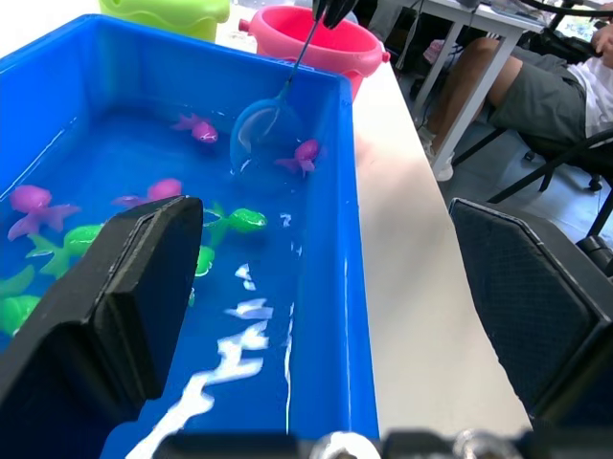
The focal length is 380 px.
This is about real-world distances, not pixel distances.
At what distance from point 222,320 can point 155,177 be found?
11.9 centimetres

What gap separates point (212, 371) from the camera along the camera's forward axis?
0.545 ft

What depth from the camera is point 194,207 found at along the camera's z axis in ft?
0.300

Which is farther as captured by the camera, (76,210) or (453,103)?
(453,103)

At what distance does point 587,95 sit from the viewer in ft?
3.689

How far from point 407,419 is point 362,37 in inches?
12.53

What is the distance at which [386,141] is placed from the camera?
405mm

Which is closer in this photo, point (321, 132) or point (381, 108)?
point (321, 132)

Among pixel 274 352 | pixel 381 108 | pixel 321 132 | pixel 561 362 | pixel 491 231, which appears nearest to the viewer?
pixel 561 362

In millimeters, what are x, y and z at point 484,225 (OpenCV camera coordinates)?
(40, -1, 84)

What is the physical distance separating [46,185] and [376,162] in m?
0.270

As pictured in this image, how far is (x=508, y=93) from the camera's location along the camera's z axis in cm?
118.9

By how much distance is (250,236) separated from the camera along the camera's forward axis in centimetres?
22.8

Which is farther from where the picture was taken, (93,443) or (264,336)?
(264,336)

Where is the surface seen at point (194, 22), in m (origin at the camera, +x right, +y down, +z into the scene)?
(-0.087, -0.162, 0.295)

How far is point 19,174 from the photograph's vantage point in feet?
0.686

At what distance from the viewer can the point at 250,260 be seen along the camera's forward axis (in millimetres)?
214

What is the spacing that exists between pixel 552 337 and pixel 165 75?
288 millimetres

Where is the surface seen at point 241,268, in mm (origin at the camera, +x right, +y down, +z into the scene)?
(-35, 22, 209)

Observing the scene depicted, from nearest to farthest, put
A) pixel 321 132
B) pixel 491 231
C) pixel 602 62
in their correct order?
pixel 491 231, pixel 321 132, pixel 602 62

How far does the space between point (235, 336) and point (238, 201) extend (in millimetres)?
97

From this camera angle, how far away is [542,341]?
6.5 cm

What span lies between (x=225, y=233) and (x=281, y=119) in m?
0.105
